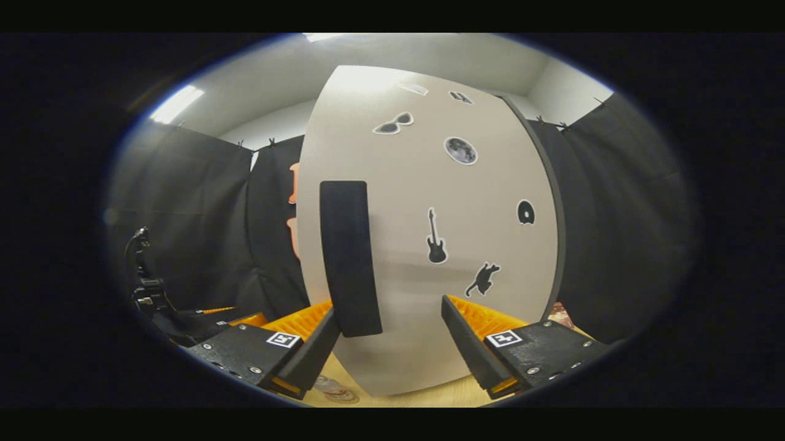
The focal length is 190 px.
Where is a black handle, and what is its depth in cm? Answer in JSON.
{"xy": [348, 257], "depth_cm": 11.9}
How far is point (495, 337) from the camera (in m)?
0.067
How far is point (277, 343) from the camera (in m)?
0.059
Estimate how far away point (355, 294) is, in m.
0.120
